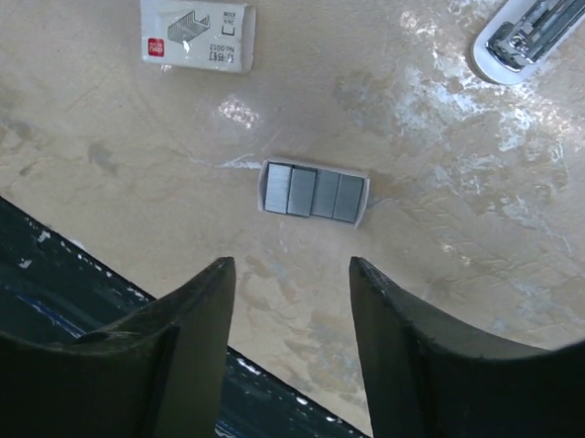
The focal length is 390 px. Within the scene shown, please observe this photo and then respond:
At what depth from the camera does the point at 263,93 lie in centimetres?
20.8

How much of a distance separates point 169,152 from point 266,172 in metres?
0.063

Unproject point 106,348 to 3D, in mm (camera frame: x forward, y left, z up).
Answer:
(63, 30, -21)

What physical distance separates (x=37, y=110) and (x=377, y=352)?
25.0cm

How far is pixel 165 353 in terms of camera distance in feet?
0.228

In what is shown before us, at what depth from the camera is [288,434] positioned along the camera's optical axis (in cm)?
28.2

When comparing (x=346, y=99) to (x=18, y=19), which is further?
(x=18, y=19)

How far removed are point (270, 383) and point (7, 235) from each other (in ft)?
0.700

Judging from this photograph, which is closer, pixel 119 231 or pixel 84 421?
pixel 84 421

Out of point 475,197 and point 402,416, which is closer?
point 402,416

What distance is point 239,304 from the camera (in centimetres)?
25.7

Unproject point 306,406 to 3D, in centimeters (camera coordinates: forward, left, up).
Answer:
(27.4, -1.0, -13.3)

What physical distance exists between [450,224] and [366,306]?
0.395 ft

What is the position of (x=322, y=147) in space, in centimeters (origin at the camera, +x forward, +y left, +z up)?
(21.2, -1.6, 3.9)

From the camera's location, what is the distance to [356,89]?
0.650ft

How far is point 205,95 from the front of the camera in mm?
215

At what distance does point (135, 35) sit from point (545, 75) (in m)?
0.209

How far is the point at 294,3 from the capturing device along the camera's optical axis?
0.625 ft

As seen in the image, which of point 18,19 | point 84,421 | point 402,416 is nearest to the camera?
point 84,421

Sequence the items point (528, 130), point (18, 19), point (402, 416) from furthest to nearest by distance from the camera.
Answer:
point (18, 19) > point (528, 130) > point (402, 416)

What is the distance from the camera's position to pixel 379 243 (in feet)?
0.733

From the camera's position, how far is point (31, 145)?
0.817 feet

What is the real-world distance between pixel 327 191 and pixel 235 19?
9.6 cm
